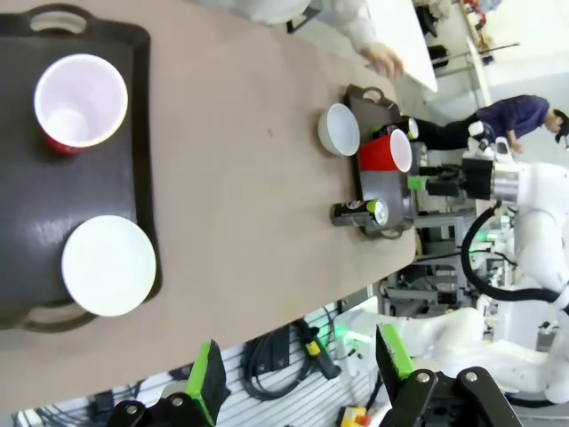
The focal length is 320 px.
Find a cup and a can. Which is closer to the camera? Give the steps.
Cup: at (82, 95), depth ≈ 32.8 cm
Can: at (356, 213), depth ≈ 73.5 cm
Depths: 32.8 < 73.5
Closer: cup
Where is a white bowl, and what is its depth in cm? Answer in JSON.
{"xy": [339, 131], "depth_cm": 75.5}
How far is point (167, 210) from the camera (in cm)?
45.6
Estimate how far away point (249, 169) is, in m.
0.586
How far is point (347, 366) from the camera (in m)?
1.101
